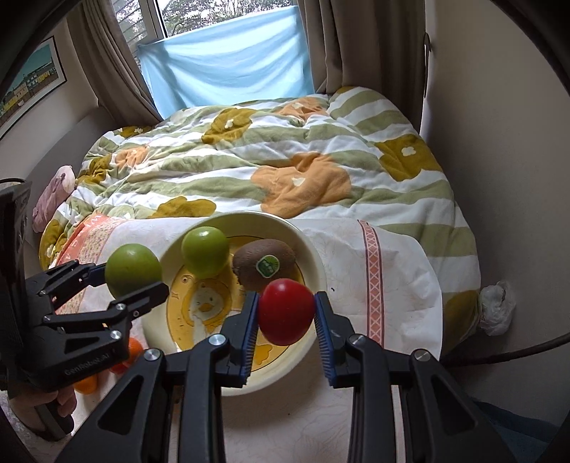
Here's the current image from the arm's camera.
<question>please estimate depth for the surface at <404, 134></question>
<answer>~62.0 centimeters.</answer>
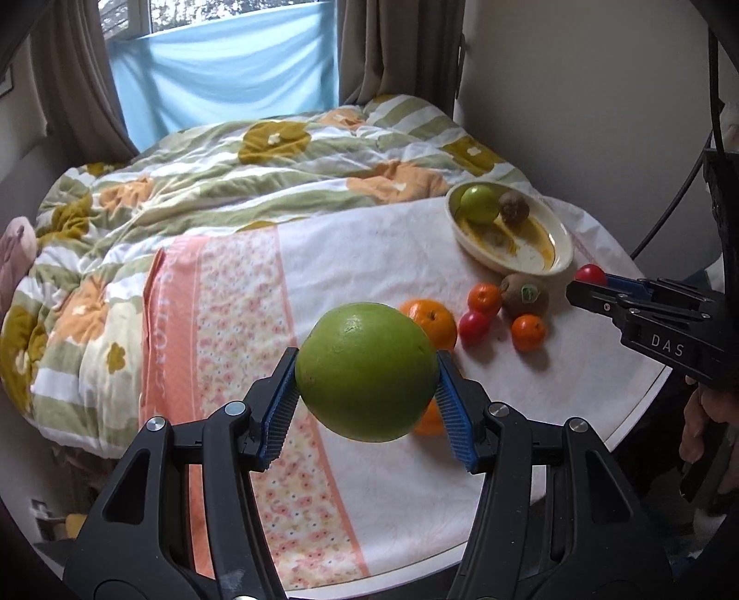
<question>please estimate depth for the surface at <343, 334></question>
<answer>~8.6 centimeters.</answer>
